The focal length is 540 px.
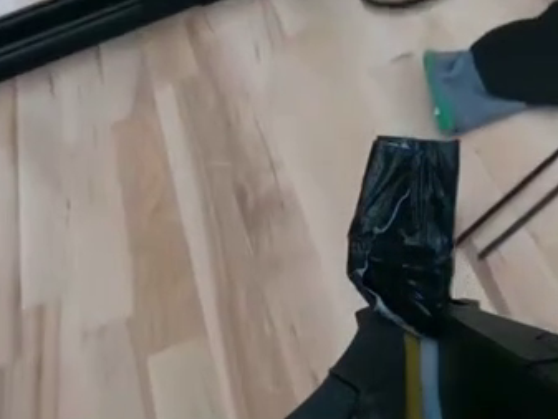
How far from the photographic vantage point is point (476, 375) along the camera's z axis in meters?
0.07

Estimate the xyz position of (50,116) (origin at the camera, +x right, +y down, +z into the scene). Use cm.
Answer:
(-20.6, -8.4, 53.4)

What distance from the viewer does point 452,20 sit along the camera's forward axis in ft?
1.50

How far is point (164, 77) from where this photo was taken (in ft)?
1.71

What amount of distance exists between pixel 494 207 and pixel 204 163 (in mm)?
231

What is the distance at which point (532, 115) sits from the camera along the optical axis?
0.38 meters

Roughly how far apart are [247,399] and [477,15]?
1.199ft

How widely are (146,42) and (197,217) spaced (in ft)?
0.74

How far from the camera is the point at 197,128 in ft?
1.55

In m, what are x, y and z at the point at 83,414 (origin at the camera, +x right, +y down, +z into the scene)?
(-0.124, 0.133, 0.362)

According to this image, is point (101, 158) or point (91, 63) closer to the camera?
point (101, 158)

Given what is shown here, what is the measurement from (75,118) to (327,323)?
1.045 ft

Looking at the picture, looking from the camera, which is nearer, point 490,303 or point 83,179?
point 490,303

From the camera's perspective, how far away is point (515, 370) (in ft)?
0.20

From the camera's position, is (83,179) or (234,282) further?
(83,179)

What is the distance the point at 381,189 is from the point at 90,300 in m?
0.35

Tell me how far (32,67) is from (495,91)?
1.469 ft

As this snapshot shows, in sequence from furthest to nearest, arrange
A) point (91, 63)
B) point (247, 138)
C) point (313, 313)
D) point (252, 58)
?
point (91, 63) > point (252, 58) > point (247, 138) > point (313, 313)

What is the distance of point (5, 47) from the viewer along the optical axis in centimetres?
59.4

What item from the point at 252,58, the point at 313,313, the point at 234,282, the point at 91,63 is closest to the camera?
the point at 313,313

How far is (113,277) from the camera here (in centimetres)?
41.4

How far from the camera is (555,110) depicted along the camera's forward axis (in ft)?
1.24

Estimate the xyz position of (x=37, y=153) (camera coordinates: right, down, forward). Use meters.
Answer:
(-0.209, -0.049, 0.511)
